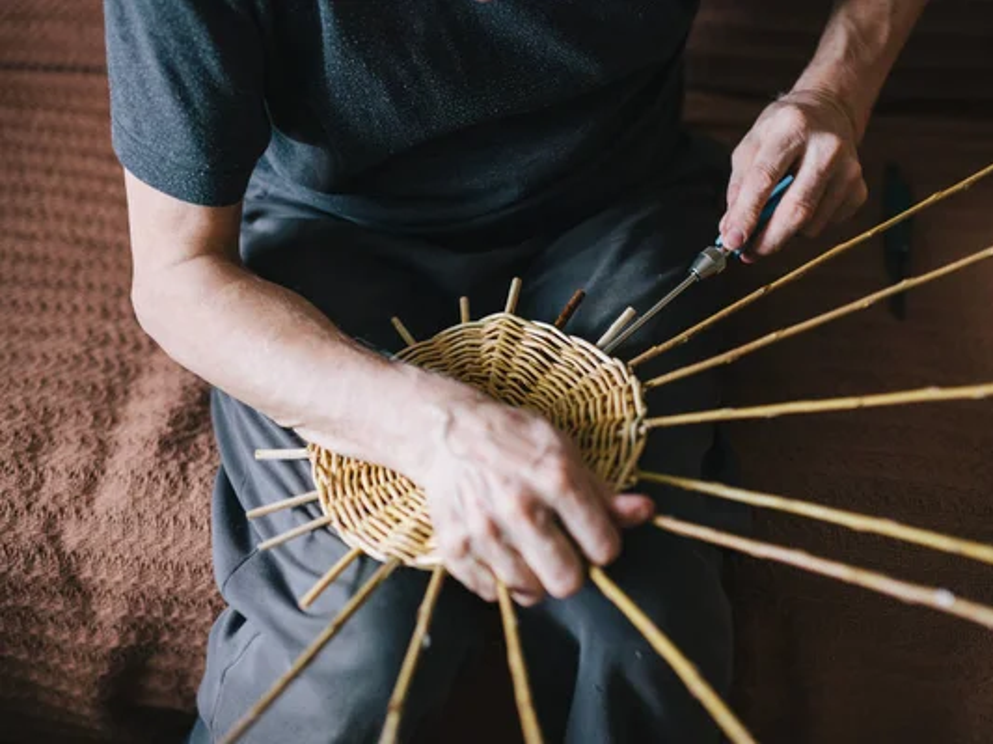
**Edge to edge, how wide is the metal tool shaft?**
0.005 meters.

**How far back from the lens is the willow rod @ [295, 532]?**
0.840 meters.

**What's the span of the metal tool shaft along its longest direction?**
0.080 meters.

